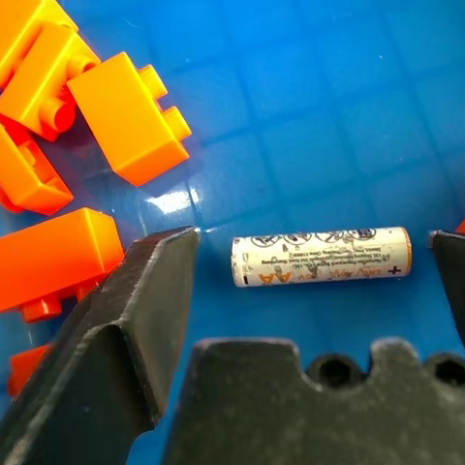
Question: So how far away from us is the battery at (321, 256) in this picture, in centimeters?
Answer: Roughly 10cm from the viewpoint.

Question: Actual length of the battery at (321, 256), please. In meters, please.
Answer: 0.05m or so.

